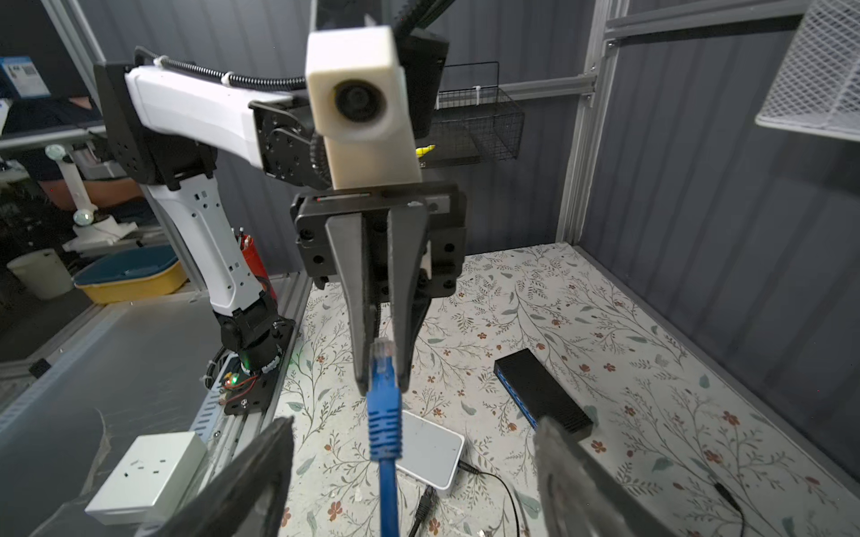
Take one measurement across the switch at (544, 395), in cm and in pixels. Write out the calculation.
Physical span ≈ 7.2 cm
Edges: (523, 414), (559, 383)
Span in pixels = √((559 − 523)² + (414 − 383)²) = 48 px
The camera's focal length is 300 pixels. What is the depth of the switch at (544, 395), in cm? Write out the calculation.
Depth = focal length × physical span / span in pixels = 300 × 7.2 / 48 = 45.0 cm
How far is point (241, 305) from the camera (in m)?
0.473
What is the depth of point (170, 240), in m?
0.719
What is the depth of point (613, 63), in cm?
65.5
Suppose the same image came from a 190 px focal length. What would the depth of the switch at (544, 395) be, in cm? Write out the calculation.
Depth = focal length × physical span / span in pixels = 190 × 7.2 / 48 = 28.5 cm
